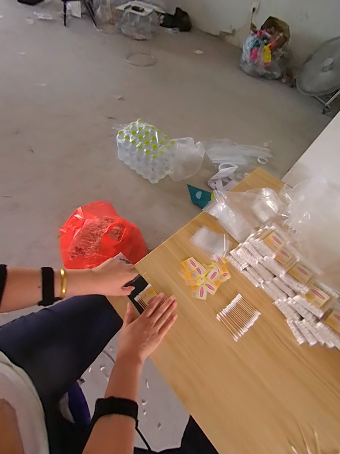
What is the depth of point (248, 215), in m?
0.65
